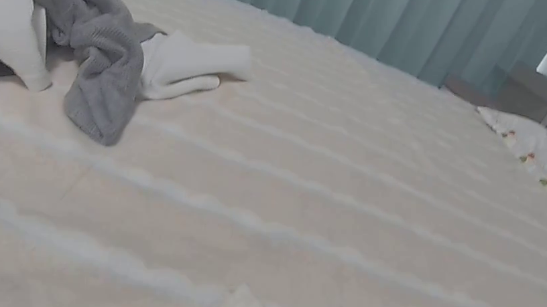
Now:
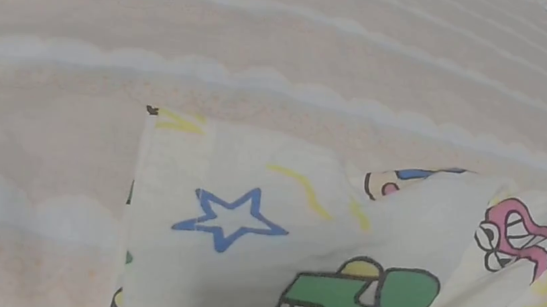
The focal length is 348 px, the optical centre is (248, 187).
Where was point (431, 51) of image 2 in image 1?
[420, 277]
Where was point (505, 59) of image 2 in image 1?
[495, 273]
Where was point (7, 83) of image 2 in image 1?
[68, 279]
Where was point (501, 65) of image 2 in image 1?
[489, 282]
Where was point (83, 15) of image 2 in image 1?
[135, 223]
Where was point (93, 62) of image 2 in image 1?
[137, 276]
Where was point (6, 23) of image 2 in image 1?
[73, 214]
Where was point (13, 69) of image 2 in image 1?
[74, 266]
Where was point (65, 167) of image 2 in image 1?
out of view
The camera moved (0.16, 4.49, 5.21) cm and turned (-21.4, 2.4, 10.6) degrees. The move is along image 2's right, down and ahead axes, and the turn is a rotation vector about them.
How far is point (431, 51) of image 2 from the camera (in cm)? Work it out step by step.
Match in image 1: (420, 277)
Lens distortion: too large to triangulate
Depth ≈ 22.5 cm
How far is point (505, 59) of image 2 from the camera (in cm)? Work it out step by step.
Match in image 1: (495, 273)
Lens distortion: too large to triangulate
Depth ≈ 27.5 cm
